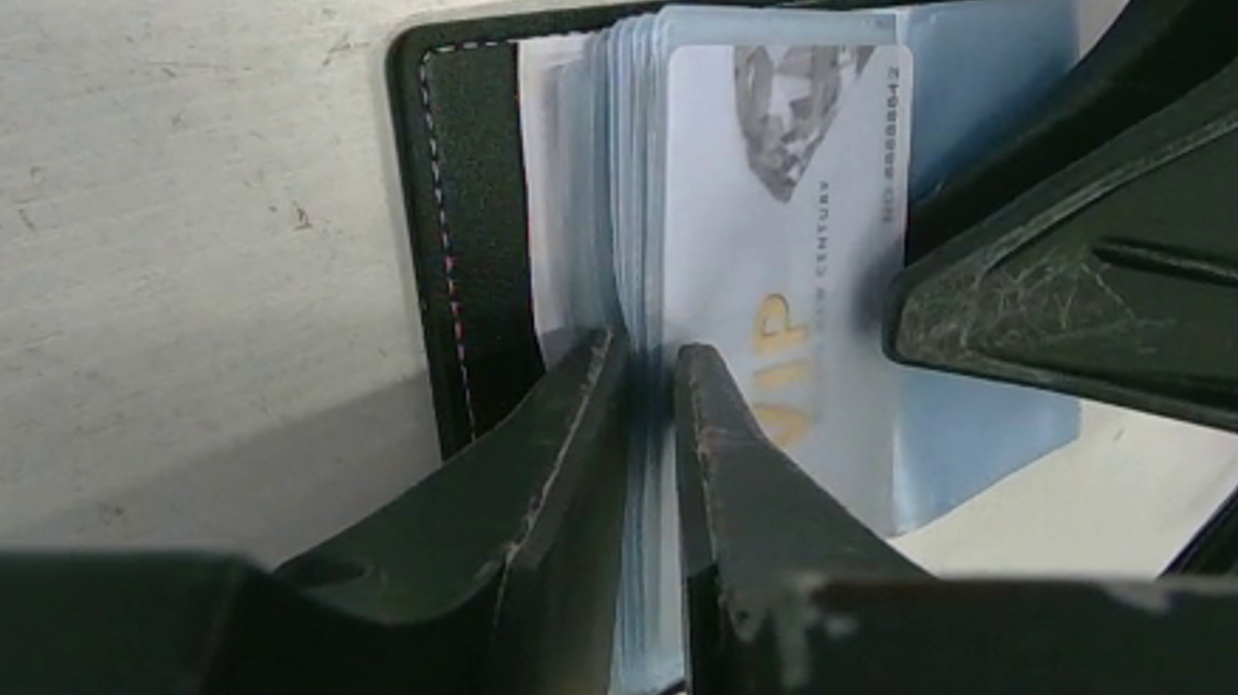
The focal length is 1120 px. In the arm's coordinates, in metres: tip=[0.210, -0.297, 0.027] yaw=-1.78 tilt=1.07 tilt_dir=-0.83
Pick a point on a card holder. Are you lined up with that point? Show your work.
Card holder: at (450, 69)
Going straight down, the gripper lands at: (645, 362)
Gap right in the image ≈ -0.024 m
Gap up in the image ≈ 0.038 m
Image right, in the arm's axes = (cos(yaw), sin(yaw)) = (cos(-1.78), sin(-1.78)) = (-0.208, -0.978)
Image up, in the arm's axes = (-sin(yaw), cos(yaw)) = (0.978, -0.208)
Move = gap right × image right + gap up × image up = -0.024 × (-0.208, -0.978) + 0.038 × (0.978, -0.208) = (0.042, 0.016) m
New position = tip + move = (0.210, -0.297) + (0.042, 0.016) = (0.252, -0.281) m
Distance to move = √(0.042² + 0.016²) = 0.045 m
Lined up (within 0.02 m)? 0.045 ≥ 0.02, so no
